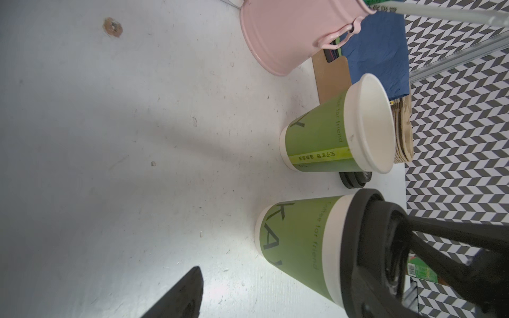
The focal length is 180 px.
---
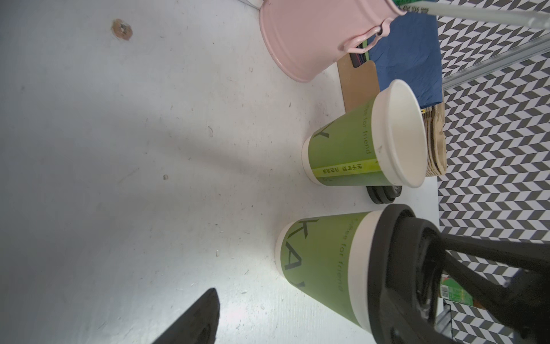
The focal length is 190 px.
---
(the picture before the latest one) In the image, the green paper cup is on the right.
